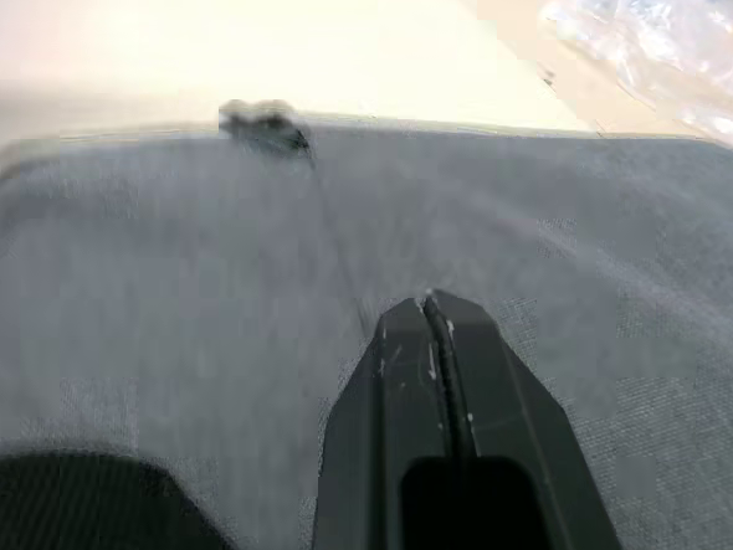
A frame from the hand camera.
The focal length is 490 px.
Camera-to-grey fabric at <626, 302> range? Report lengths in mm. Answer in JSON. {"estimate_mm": 111}
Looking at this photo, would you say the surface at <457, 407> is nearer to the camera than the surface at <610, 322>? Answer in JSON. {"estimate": true}
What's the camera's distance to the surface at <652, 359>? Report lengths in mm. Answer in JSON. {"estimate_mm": 99}
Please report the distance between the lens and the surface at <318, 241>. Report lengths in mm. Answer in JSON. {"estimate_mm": 120}
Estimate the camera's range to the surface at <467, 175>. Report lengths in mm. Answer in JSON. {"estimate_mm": 146}
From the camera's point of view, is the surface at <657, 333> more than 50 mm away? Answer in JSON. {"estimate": true}
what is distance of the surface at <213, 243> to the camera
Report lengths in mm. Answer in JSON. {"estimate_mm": 116}
